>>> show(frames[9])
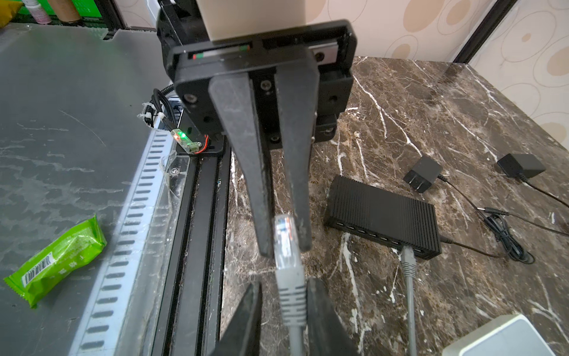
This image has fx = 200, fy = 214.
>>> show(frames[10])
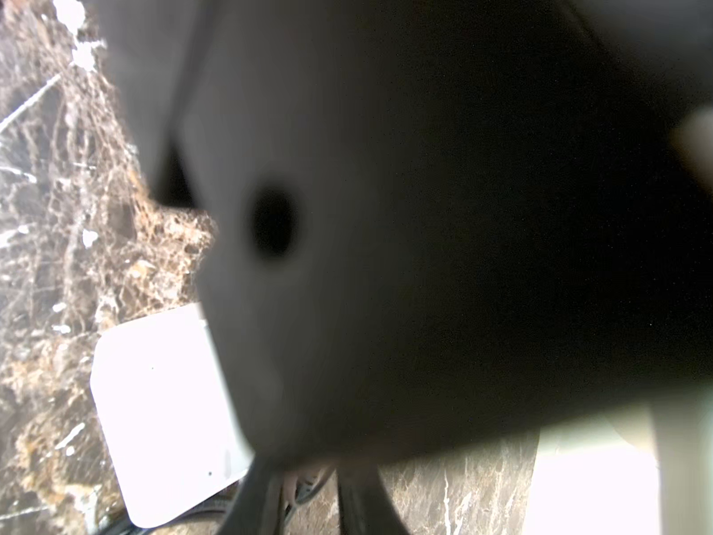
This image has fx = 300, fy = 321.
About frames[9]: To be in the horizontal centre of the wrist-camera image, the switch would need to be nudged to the left.
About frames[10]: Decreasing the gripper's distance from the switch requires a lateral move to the left.
